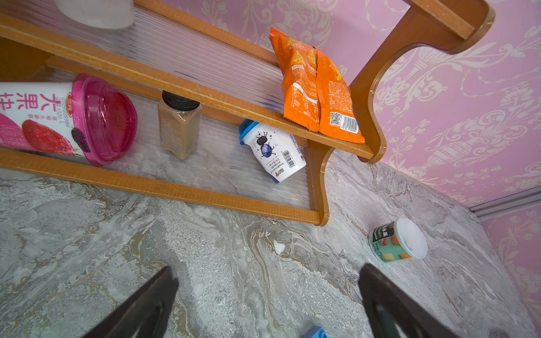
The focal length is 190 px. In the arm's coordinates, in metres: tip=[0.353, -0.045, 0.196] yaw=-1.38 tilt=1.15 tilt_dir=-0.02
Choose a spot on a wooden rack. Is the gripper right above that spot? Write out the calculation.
Wooden rack: pixel (205, 196)
Going straight down, the gripper lands at: (202, 298)
Offset right in the picture ≈ -0.022 m
Offset up in the picture ≈ 0.116 m
Picture right, in the arm's axes = (cos(yaw), sin(yaw)) = (cos(-1.38), sin(-1.38)) = (0.190, -0.982)
Picture up, in the arm's axes = (-sin(yaw), cos(yaw)) = (0.982, 0.190)
Move = offset right · picture right + offset up · picture up = -0.022 · (0.190, -0.982) + 0.116 · (0.982, 0.190) = (0.110, 0.044) m
Target = tip + move = (0.353, -0.045) + (0.110, 0.044) = (0.463, -0.001) m
Distance to move = √(0.110² + 0.044²) = 0.118 m
Lined up (within 0.02 m)? 0.118 ≥ 0.02, so no
